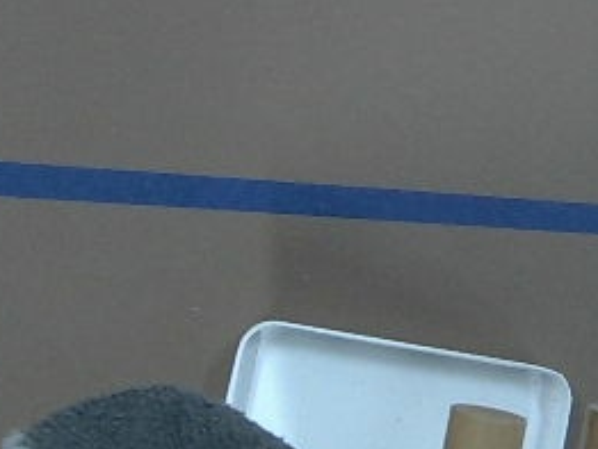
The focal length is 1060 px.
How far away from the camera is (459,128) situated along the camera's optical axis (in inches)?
13.18

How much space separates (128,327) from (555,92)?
15.2 centimetres

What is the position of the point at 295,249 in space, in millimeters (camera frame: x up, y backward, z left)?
(-8, -328, 1)

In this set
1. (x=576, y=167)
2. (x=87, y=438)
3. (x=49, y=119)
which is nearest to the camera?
(x=87, y=438)

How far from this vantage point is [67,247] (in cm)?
32.0

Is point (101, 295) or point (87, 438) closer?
point (87, 438)

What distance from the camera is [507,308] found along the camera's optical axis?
33.8 cm

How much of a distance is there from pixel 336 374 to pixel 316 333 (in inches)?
0.56

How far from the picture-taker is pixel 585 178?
34.1 centimetres

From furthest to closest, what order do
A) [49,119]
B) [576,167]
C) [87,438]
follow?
[576,167] → [49,119] → [87,438]

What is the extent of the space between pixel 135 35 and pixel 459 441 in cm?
15.2

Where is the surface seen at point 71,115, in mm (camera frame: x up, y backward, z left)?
(32, -319, 65)

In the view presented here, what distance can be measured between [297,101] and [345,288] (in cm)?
6.0

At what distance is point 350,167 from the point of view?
13.00 inches

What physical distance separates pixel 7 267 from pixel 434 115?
0.440 feet

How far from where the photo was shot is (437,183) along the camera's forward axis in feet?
1.096

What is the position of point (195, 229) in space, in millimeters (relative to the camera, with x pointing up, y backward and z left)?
(-1, -324, 30)

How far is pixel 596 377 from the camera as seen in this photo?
0.342m

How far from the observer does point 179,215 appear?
0.324 metres

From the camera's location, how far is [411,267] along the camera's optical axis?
1.094 feet

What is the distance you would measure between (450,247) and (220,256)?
0.235 feet

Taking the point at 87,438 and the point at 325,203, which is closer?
the point at 87,438

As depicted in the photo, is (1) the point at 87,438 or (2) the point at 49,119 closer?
(1) the point at 87,438
